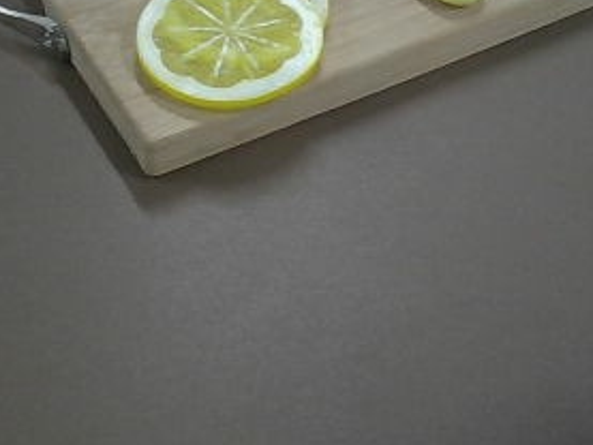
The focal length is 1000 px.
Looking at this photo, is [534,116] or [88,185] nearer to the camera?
[88,185]

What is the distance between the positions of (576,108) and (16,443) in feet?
0.68

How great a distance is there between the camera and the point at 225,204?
0.30 m

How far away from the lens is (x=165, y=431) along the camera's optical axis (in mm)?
255

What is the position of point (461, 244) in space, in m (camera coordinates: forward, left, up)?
(0.297, -0.049, -0.007)

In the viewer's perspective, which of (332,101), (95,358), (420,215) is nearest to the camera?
(95,358)

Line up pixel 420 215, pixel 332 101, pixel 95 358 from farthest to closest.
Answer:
1. pixel 332 101
2. pixel 420 215
3. pixel 95 358

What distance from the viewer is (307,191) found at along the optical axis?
1.007 feet

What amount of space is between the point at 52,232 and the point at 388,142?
0.11m

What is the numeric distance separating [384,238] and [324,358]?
4.5 centimetres

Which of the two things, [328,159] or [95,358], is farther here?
[328,159]

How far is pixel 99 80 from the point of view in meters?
0.31

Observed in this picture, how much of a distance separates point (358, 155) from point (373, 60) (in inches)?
1.27

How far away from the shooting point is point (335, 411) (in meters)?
0.26

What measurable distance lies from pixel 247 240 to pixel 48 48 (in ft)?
0.35

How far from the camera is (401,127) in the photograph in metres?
0.33

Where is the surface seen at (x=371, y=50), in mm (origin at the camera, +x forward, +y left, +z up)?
(324, -25, 57)

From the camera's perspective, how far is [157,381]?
0.26m

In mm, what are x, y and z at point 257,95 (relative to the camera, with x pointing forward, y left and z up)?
(299, 12, 38)

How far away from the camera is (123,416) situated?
25.7cm

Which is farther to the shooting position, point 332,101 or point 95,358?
point 332,101

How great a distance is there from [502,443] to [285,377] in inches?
2.30

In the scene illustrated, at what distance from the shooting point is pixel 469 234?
0.982 ft
